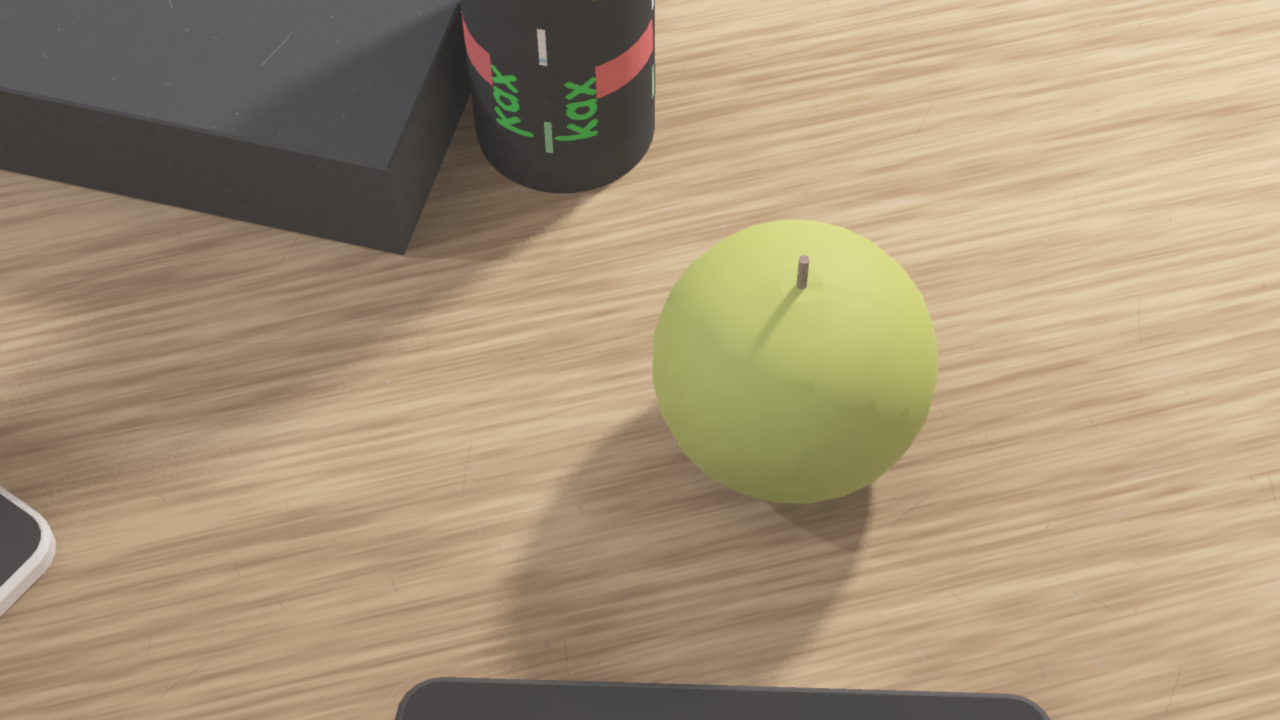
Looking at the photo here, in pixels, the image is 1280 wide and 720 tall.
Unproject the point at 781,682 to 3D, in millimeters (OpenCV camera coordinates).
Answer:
(34, 78, 497)

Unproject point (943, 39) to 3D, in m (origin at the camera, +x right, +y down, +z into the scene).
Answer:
(0.090, -0.095, 0.612)

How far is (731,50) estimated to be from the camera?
0.61 meters

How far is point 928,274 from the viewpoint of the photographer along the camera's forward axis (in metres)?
0.56

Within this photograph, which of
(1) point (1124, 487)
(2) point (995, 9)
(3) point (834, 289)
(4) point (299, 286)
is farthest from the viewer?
(2) point (995, 9)

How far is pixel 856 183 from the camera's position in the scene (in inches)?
22.91

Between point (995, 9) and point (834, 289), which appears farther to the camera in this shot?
point (995, 9)

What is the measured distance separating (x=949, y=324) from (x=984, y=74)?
91 millimetres

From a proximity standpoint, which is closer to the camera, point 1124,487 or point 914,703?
point 914,703

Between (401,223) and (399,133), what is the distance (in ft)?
0.09

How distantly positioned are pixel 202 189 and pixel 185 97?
0.093 ft

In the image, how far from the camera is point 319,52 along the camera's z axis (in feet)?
1.84

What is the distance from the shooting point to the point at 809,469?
1.592 ft

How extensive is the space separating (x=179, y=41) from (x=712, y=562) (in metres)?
0.20

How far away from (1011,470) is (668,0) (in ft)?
0.61

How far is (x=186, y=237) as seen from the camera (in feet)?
1.88

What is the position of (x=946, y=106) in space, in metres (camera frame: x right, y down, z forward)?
(0.089, -0.073, 0.597)

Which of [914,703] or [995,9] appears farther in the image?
[995,9]

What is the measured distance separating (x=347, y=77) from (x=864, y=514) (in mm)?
181

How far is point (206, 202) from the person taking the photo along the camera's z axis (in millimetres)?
572

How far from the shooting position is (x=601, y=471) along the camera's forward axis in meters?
0.53

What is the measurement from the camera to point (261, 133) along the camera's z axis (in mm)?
544

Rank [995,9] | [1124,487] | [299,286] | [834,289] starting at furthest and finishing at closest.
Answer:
[995,9]
[299,286]
[1124,487]
[834,289]
